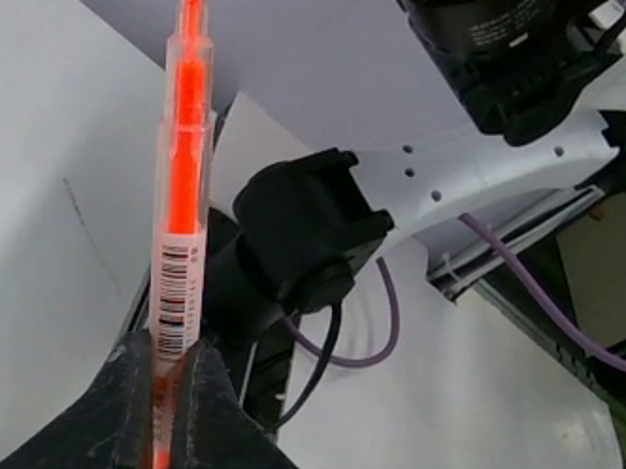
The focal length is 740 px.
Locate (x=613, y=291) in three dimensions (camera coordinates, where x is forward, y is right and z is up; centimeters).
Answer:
(331.9, 125.2, -24.5)

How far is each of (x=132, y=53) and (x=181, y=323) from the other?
0.580 m

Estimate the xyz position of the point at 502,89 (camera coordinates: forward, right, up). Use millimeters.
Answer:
(325, 77, 60)

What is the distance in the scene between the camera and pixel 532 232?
76.4 centimetres

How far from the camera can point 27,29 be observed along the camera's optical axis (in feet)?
1.899

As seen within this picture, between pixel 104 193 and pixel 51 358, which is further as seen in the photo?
pixel 104 193

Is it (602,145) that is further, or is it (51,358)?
(602,145)

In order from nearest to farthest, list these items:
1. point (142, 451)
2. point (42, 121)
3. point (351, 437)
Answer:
point (142, 451), point (42, 121), point (351, 437)

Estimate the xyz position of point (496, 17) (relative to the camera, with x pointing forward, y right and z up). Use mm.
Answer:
(283, 65, 77)

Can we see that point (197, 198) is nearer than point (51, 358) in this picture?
Yes

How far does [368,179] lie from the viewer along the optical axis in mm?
461

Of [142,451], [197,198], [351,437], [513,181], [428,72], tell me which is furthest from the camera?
[428,72]

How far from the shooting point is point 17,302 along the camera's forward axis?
0.422 metres

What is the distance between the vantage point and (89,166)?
1.768 feet

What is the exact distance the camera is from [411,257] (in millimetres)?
827

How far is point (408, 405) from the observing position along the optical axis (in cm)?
66.0

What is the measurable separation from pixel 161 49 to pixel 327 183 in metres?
0.351

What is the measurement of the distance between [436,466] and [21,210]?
40.1 cm

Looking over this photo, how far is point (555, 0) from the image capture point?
0.307m

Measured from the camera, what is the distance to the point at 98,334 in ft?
1.488

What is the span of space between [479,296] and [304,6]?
0.398m

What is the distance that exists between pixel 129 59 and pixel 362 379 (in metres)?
0.350

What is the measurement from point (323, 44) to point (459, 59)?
420 mm
